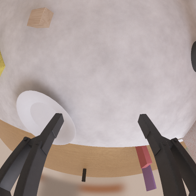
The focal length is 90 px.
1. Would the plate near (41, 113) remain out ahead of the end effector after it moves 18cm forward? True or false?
false
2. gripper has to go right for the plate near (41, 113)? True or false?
false
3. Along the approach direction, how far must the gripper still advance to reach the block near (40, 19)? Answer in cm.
3.8cm
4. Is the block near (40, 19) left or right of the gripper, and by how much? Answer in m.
0.091m left
